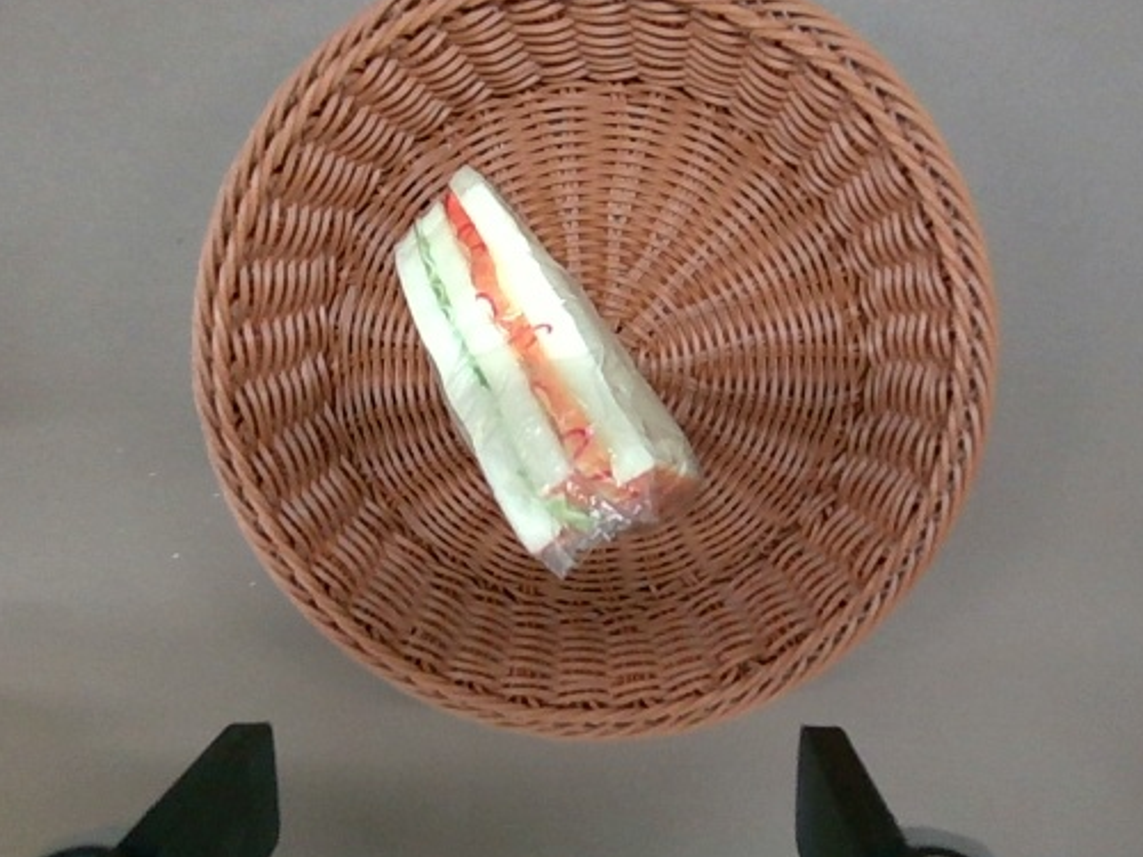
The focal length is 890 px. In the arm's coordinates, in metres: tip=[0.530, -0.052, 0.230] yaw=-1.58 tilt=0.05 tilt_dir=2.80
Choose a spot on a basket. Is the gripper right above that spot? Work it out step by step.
Basket: at (748, 193)
Spot straight below the gripper: (570, 570)
Gap right in the image: about 0.065 m
Gap up in the image: about 0.112 m
Image right, in the arm's axes = (cos(yaw), sin(yaw)) = (cos(-1.58), sin(-1.58)) = (-0.009, -1.000)
Image up, in the arm's axes = (-sin(yaw), cos(yaw)) = (1.000, -0.009)
Move = gap right * image right + gap up * image up = 0.065 * (-0.009, -1.000) + 0.112 * (1.000, -0.009) = (0.111, -0.066) m
Goal = tip + move = (0.530, -0.052) + (0.111, -0.066) = (0.641, -0.118) m
Length of the move = sqrt(0.111^2 + (-0.066)^2) = 0.129 m
Lined up (within 0.02 m)? 0.129 >= 0.02, so no
